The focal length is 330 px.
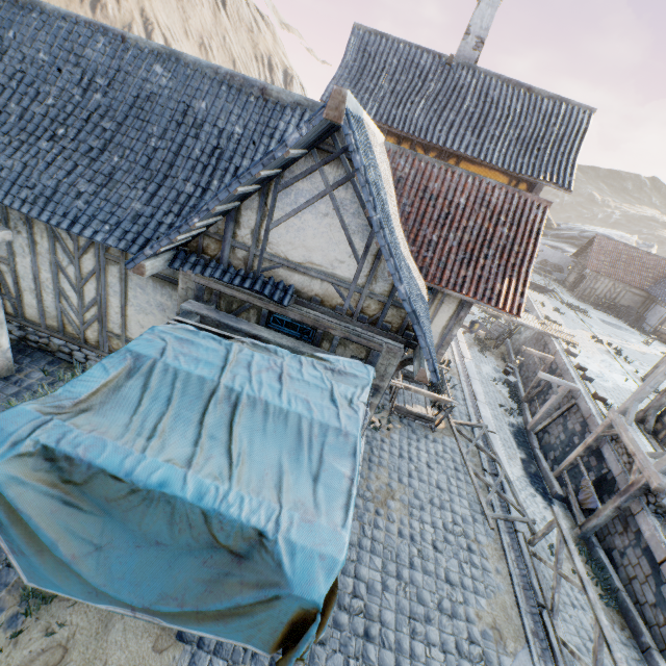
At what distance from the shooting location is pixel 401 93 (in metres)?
13.1

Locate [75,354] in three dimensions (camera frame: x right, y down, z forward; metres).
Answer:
(-5.79, 0.48, 7.48)

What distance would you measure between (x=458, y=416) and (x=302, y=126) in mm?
9288

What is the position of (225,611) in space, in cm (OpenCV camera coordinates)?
(-96, 248, 297)

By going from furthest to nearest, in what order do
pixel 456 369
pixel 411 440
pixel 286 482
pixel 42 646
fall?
pixel 456 369
pixel 411 440
pixel 42 646
pixel 286 482

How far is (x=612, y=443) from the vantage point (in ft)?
38.3

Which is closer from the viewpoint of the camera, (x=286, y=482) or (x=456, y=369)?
(x=286, y=482)

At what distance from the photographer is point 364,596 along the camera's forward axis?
543 cm

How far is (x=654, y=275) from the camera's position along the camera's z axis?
104ft

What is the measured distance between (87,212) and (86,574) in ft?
17.9

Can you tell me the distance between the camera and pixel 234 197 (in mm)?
4711

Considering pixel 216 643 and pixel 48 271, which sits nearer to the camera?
pixel 216 643

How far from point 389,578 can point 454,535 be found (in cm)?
187

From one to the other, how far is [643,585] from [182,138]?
49.8 feet

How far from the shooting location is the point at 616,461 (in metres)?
11.1

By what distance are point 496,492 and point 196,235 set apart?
8.69m

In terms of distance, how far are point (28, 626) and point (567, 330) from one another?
2729 centimetres

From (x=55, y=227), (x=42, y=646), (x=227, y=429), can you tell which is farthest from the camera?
(x=55, y=227)

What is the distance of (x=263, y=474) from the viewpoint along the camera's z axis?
333 cm

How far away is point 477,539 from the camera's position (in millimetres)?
6961

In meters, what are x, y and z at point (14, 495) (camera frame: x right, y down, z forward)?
(-2.58, 1.32, 2.70)

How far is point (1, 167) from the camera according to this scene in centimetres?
582

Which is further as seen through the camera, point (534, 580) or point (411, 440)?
point (411, 440)
